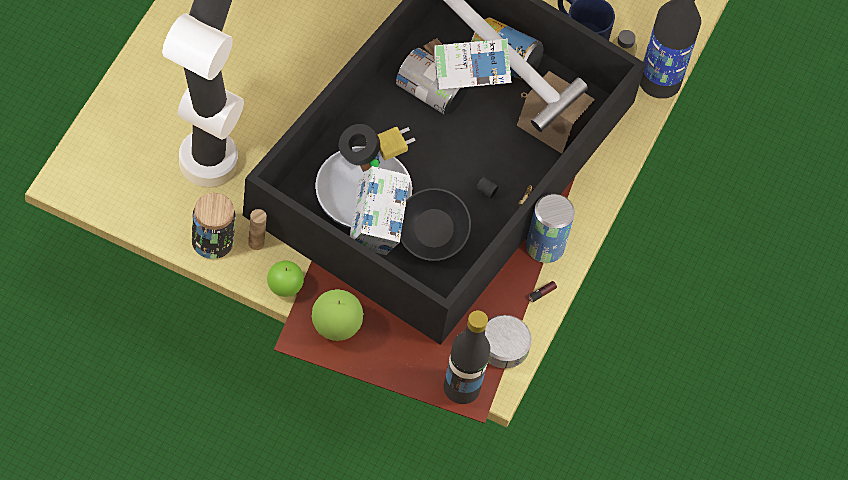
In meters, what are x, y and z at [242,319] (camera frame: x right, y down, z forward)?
(-0.348, 0.153, 5.045)

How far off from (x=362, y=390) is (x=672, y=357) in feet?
2.001

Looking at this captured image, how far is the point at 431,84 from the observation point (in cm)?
445.3

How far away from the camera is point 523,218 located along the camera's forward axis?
4.290 meters

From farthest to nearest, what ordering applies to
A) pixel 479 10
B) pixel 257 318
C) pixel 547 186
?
pixel 257 318
pixel 479 10
pixel 547 186

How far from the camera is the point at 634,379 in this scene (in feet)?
16.606

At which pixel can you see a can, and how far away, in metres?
(507, 341), 4.254 metres

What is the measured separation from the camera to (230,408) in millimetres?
4946

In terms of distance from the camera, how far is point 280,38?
455.7cm

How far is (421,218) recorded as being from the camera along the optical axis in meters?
4.361

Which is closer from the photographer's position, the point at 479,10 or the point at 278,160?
the point at 278,160

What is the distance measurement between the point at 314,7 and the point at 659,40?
0.614 m

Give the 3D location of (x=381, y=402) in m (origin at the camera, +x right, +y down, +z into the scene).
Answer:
(-0.081, 0.308, 4.984)

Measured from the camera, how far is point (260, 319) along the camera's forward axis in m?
5.049

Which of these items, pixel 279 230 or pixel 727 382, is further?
pixel 727 382

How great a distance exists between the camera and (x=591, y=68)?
4.535 metres

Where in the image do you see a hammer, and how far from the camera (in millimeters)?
[524,70], 4413 millimeters

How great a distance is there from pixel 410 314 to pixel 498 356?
15.9cm

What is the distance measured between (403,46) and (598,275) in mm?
821
